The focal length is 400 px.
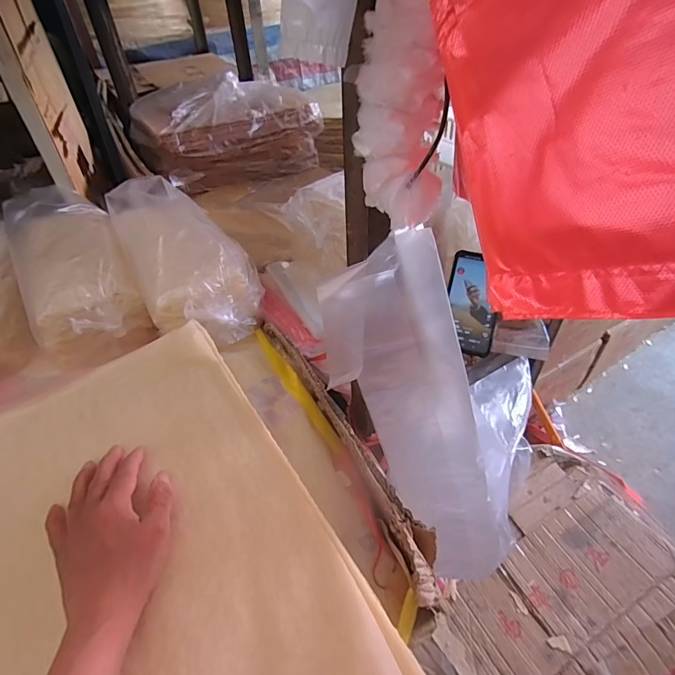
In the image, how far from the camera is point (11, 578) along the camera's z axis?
12.86 inches

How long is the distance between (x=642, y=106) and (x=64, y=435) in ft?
1.685

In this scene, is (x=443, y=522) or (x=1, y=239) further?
(x=1, y=239)

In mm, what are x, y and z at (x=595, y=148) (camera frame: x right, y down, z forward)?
(81, -59, 126)

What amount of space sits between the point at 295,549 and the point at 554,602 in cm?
59.8

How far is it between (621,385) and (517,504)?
2.110 feet

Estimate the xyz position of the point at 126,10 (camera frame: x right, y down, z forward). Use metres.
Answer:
(-0.815, -1.259, 1.546)

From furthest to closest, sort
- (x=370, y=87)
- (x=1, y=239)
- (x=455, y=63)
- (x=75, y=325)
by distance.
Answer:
(x=1, y=239) → (x=75, y=325) → (x=370, y=87) → (x=455, y=63)

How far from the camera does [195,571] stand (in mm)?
321

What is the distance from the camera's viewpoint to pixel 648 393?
1.151m

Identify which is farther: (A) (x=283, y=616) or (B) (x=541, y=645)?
(B) (x=541, y=645)

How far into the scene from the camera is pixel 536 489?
0.815 meters

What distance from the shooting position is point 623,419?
1.085 meters

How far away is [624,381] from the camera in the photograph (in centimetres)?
118.6

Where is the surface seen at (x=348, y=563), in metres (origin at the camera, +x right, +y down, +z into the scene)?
(0.008, 0.175, 0.310)

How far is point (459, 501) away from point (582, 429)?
880 millimetres

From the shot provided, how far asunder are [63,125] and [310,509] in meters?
0.739

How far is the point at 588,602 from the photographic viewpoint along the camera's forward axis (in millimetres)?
673

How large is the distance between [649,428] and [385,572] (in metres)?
1.044

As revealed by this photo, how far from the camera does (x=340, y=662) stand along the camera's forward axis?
0.276 metres

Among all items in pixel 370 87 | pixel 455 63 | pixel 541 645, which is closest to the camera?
pixel 455 63

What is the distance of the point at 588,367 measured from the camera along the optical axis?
1085 mm

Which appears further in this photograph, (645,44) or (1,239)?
(1,239)
